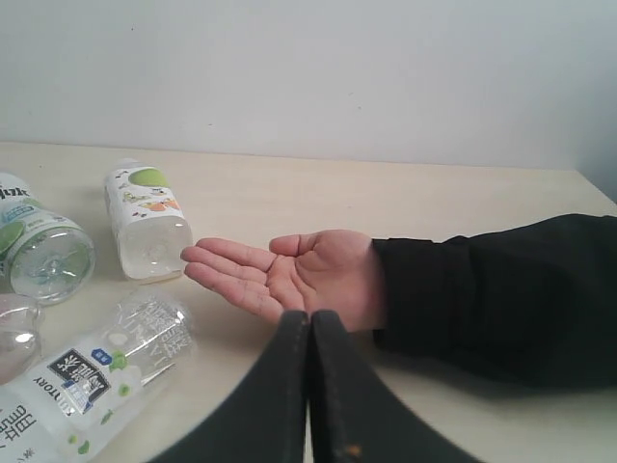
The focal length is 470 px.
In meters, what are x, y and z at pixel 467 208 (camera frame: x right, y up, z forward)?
(0.198, 0.006, 0.591)

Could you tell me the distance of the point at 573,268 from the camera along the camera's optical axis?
30.5 centimetres

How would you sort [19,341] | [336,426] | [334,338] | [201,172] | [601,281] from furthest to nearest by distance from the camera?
[201,172] → [19,341] → [601,281] → [334,338] → [336,426]

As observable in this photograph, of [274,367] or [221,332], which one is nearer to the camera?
[274,367]

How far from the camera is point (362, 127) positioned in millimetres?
667

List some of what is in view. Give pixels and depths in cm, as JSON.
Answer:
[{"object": "green-label bottle", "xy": [43, 256], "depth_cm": 38.0}, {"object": "blue-label bottle", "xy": [88, 381], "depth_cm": 26.8}, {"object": "dark sleeve", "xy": [482, 289], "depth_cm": 31.3}, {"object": "white-label bottle", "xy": [145, 217], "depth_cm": 41.1}]

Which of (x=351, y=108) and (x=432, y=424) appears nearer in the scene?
(x=432, y=424)

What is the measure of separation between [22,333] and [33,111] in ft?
1.288

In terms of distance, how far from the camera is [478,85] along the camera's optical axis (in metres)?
0.631

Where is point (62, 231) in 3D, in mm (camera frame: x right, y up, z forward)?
(-196, -14, 384)

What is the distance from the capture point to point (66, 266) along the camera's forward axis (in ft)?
1.308

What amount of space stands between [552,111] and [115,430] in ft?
2.095

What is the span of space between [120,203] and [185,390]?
18.9cm

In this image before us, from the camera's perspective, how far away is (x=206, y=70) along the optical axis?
62.2cm

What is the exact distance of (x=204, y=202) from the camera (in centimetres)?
56.8

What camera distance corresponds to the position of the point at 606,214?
1.970ft

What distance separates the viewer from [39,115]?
65.5 cm

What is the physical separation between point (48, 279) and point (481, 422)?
0.348 m
